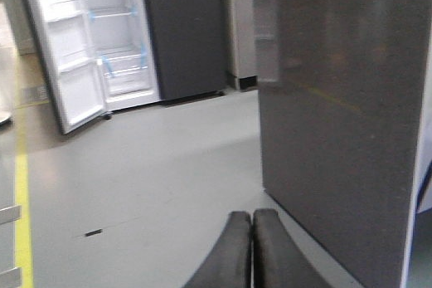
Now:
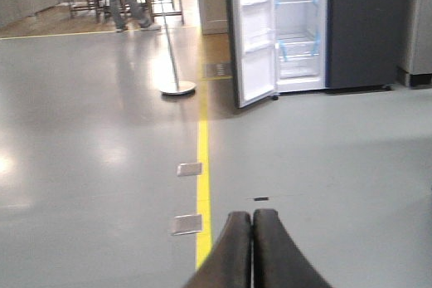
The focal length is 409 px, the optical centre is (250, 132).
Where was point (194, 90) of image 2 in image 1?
[9, 121]
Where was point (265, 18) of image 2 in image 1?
[79, 34]
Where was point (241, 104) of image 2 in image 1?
[66, 130]
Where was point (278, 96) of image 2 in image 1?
[110, 115]
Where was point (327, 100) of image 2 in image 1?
[164, 113]
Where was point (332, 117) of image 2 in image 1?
[168, 129]
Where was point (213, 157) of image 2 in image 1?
[35, 195]
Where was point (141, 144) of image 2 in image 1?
out of view
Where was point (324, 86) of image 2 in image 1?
[159, 99]
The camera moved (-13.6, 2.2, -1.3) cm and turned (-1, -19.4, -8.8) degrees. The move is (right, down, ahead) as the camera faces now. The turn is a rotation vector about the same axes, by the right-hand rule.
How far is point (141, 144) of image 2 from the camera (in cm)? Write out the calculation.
Match in image 1: out of view, so can't triangulate
Estimated depth: about 229.9 cm
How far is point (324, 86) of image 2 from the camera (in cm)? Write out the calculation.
Match in image 1: (159, 99)
Lens distortion: small
With the camera's turn undone = (159, 99) rotated by (1, 19.4, 8.8) degrees = (305, 90)
Shift in x = 305 - 324 = -19 px
Pixels from centre = 305 - 250 = 55 px
Depth = (focal length * move right - pixels from centre * move ahead) / shift = (409 * (-13.6) - 55 * (-1.3)) / (-19) = (-5562.4 - (-71.5)) / (-19) = -5490.9 / (-19) = 289.0 cm
